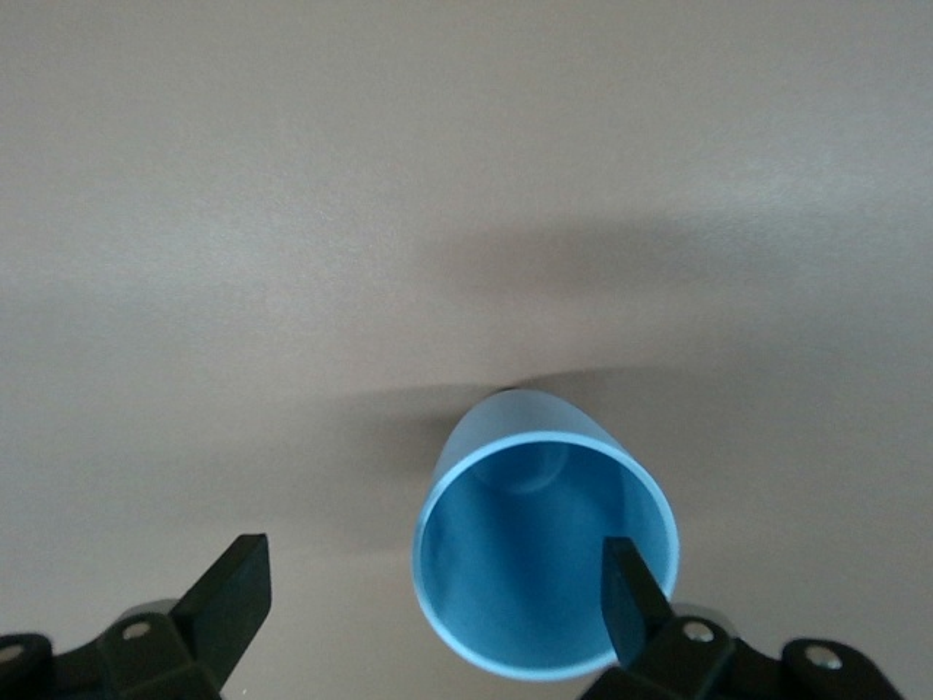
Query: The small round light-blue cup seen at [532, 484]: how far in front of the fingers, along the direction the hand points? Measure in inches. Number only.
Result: 3.8
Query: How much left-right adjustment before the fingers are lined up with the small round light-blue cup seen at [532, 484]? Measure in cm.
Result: right by 3.9
